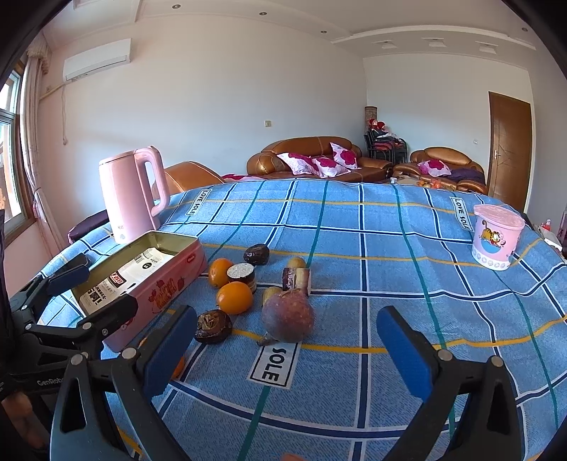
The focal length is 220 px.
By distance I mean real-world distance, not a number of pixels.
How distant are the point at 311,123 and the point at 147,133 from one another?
93.17 inches

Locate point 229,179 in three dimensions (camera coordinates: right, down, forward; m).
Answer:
(-0.414, -0.478, 1.516)

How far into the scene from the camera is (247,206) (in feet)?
1.542

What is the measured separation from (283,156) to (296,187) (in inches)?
84.01

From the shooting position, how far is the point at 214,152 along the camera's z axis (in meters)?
2.306

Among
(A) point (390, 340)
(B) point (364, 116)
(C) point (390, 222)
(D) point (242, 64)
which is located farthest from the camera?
(B) point (364, 116)

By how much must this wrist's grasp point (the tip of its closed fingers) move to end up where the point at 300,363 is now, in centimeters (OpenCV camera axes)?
(1.1, 6.8, 4.1)

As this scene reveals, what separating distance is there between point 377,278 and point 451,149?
152.88 inches

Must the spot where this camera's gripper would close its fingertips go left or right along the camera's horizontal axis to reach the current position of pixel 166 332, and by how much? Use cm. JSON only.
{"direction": "left", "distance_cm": 5.1}

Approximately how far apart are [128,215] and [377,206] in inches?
21.75

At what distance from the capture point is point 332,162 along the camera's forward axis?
260.5 centimetres

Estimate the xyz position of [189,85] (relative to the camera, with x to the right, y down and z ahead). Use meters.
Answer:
(-1.089, -1.789, 1.798)

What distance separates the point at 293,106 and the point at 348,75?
1.661 m

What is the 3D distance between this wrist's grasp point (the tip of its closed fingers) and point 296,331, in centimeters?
5.6

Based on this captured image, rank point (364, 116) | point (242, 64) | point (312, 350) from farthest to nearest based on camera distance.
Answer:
point (364, 116), point (242, 64), point (312, 350)

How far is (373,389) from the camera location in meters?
0.136

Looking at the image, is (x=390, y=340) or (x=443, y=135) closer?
(x=390, y=340)

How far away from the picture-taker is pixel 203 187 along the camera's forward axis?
0.562m

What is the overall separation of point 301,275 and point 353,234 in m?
0.165

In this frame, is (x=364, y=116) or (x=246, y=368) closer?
(x=246, y=368)

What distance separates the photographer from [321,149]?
2886 millimetres

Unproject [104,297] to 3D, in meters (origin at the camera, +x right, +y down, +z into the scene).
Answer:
(-0.290, 0.085, 0.248)

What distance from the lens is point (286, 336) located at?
0.175 m

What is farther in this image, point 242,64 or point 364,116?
point 364,116

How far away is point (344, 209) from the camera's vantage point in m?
0.419

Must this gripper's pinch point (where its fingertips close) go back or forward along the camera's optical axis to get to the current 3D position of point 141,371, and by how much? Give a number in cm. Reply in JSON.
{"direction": "back", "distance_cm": 7.5}

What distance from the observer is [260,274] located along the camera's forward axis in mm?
295
